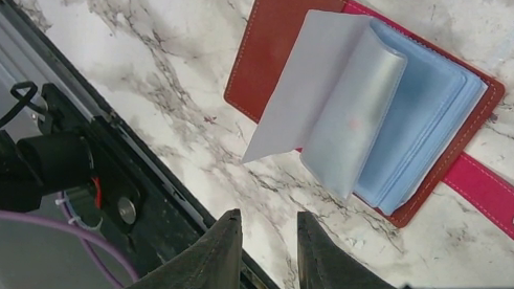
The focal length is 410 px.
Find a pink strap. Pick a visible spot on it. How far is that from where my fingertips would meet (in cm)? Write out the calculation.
Where the fingertips would meet: pixel (268, 219), depth ≈ 14.9 cm
Pink strap: pixel (513, 212), depth ≈ 21.2 cm
Forward = object depth - fingertip depth = 21.2 - 14.9 = 6.3 cm
Right of the fingertips ≈ 12.5 cm
Down from the fingertips ≈ 0.5 cm
Total distance = √(forward² + right² + down²) = √(6.3² + 12.5² + 0.5²) = 14.0 cm
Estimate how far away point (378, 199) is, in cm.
25.4
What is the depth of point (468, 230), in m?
0.238
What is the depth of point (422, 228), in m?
0.254
